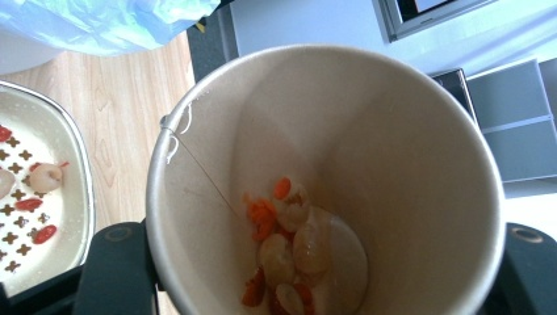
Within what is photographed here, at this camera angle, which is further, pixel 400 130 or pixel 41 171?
pixel 41 171

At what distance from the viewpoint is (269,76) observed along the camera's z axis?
0.297ft

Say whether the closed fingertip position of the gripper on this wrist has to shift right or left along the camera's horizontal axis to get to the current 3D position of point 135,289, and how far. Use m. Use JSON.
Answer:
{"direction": "left", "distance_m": 0.035}

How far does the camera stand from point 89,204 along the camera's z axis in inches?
8.18

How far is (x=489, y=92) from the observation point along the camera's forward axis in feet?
5.151

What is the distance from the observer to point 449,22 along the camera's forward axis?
1.178 meters

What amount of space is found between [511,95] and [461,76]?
323mm

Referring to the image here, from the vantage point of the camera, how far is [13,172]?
0.635 feet

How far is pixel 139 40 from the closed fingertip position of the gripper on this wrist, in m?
0.182

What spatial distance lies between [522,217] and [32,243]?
214.1 cm

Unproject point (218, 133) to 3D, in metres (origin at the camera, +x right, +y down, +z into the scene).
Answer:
(-0.019, -0.008, 0.090)

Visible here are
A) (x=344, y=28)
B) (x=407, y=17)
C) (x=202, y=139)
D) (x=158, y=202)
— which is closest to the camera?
(x=158, y=202)

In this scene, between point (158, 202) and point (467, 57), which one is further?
point (467, 57)

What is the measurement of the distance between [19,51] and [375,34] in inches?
54.46

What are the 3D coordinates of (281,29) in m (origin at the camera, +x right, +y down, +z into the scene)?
(0.021, -0.703, 1.565)

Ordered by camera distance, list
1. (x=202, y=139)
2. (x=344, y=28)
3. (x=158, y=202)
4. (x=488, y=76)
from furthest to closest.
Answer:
1. (x=488, y=76)
2. (x=344, y=28)
3. (x=202, y=139)
4. (x=158, y=202)

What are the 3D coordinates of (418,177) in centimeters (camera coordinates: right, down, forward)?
(4.3, 0.6, 8.6)

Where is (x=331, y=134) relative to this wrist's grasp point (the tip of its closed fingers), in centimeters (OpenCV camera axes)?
(1.2, -1.6, 0.0)

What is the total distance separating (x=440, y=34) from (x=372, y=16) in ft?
1.044

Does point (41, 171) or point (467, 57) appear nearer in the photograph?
point (41, 171)

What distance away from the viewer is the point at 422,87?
0.080 m

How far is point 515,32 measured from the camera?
117.0 cm

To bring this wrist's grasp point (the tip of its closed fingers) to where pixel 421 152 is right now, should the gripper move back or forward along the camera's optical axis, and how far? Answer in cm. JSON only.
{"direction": "back", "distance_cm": 2.8}

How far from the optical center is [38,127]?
8.05 inches

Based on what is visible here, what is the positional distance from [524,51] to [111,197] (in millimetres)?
1841

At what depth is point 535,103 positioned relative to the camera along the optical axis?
1489mm

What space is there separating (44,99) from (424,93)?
23.6cm
